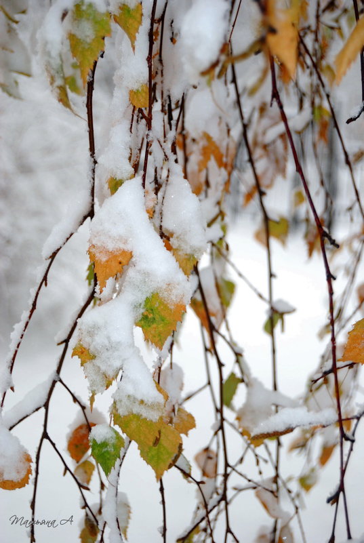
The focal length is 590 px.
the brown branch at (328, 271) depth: 14.0in
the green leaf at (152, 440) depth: 12.5in
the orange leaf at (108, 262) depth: 12.3in
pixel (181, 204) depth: 14.4in
